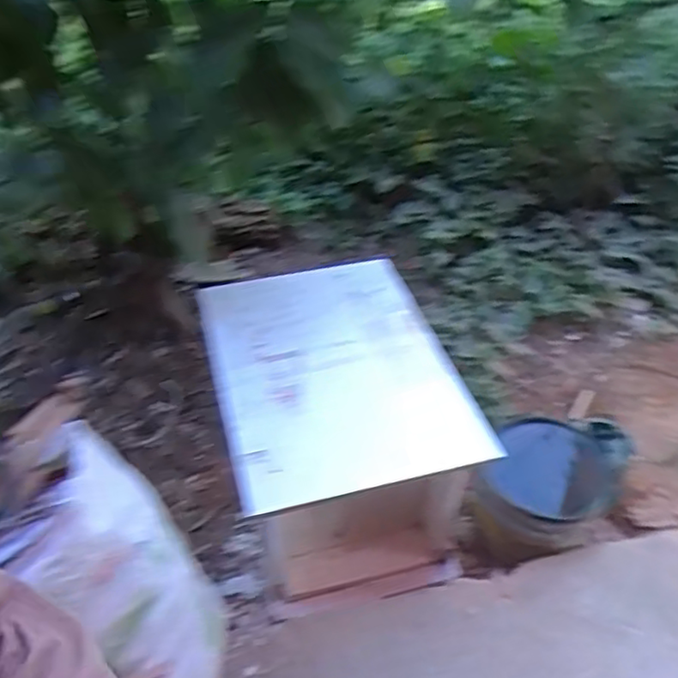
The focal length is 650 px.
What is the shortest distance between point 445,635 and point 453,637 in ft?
0.06

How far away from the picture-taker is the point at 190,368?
7.499 feet

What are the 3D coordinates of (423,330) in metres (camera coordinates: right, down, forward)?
(0.232, -0.022, 1.776)

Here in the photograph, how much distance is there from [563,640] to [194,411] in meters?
1.33

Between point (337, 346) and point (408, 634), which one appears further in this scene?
point (337, 346)

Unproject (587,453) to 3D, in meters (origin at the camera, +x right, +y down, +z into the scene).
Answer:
(0.714, 0.329, 1.857)

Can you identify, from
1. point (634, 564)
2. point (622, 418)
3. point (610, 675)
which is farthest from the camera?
point (622, 418)

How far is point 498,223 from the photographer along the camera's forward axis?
2776 mm

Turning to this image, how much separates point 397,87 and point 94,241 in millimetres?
1373

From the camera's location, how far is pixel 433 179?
9.305ft

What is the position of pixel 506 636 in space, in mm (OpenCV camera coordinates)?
(373, 662, 1438)

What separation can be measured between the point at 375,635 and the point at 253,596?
1.269 ft

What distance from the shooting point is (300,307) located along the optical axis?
1.79 metres

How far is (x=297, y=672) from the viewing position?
141.1 cm

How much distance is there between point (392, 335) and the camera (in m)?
1.68

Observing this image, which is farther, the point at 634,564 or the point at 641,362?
the point at 641,362

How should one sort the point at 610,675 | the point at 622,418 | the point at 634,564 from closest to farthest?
1. the point at 610,675
2. the point at 634,564
3. the point at 622,418

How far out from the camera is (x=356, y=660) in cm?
141.6

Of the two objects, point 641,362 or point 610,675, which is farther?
point 641,362

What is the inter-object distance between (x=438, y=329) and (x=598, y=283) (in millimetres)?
738

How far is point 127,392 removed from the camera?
225.8 centimetres

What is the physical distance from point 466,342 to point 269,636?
1140 mm

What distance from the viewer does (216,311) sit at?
1791 millimetres
